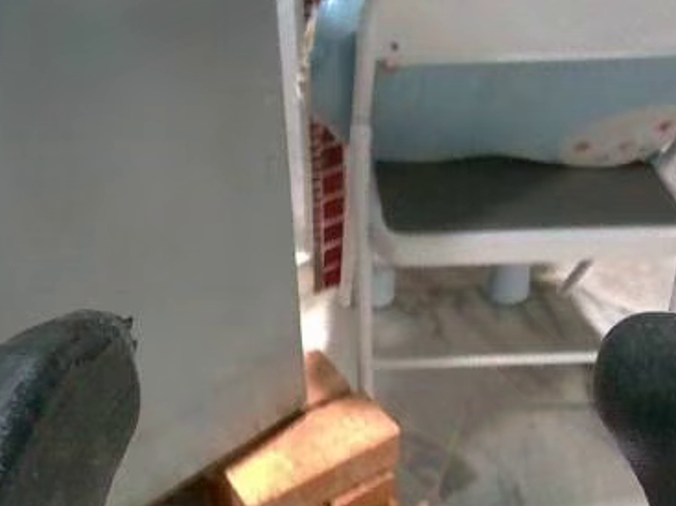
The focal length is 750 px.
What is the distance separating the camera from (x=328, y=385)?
0.91m

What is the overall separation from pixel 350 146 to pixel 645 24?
324mm

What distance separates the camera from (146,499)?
751 millimetres

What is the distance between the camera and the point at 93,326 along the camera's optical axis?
91 mm

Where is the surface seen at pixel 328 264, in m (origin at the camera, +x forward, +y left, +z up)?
(1.290, 0.017, -0.020)

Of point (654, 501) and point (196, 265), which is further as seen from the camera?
point (196, 265)

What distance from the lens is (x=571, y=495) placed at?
99.4cm

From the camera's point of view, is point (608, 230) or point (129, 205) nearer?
point (129, 205)

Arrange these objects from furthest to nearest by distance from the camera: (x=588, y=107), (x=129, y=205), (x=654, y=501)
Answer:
(x=588, y=107) → (x=129, y=205) → (x=654, y=501)

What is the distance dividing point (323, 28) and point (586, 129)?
1.093 ft

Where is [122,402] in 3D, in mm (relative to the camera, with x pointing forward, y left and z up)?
(94, 28, -19)

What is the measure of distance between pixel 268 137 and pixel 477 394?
62.9 cm

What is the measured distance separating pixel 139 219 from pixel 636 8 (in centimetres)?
50.2

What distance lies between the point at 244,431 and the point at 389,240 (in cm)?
27.0

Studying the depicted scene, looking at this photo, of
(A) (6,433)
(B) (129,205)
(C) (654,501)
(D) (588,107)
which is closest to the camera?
(A) (6,433)

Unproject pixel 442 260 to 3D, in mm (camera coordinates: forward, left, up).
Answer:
(869, -120, -9)

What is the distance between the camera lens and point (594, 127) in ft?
2.91

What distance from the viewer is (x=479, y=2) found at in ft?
2.35

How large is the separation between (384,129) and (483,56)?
15.2 centimetres

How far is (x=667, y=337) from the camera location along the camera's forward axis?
9.2cm

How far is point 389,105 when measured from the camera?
85.0 centimetres

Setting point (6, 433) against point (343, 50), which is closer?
point (6, 433)

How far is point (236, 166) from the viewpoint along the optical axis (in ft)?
2.20
